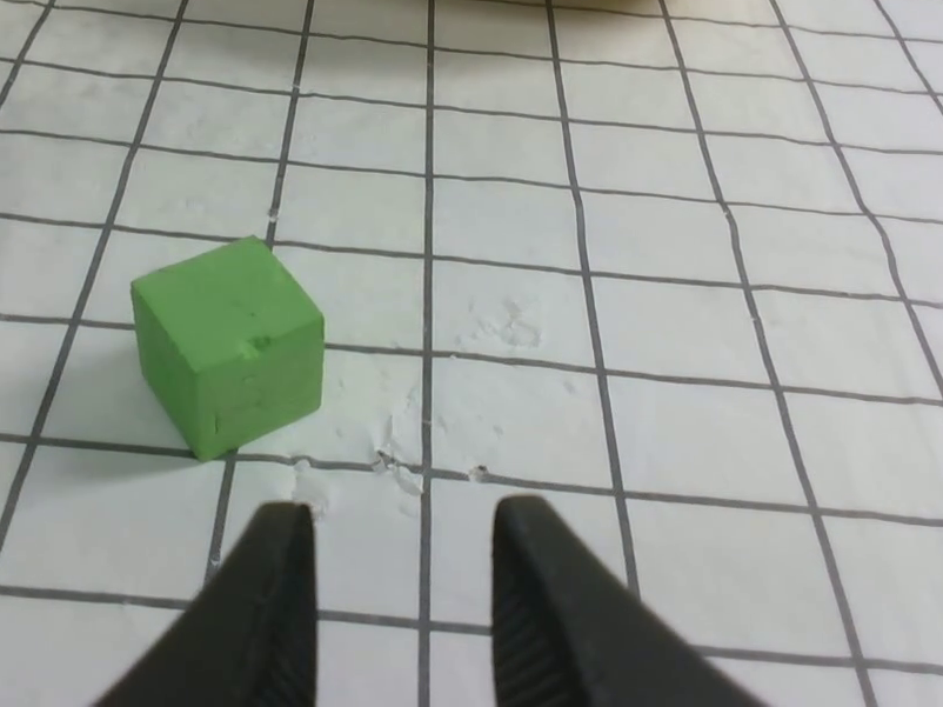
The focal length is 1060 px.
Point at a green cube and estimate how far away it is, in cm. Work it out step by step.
Position in the image: (227, 345)
Endpoints: (189, 259), (274, 429)
Size in pixels = sqrt((274 - 189)^2 + (429 - 259)^2) = 190 px
Actual size ≈ 4.6 cm
Distance = focal length * actual size / size in pixels = 1060 * 4.6 / 190 = 25.7 cm
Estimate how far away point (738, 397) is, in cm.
28.4
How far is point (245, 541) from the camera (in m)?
0.10
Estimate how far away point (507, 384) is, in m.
0.28
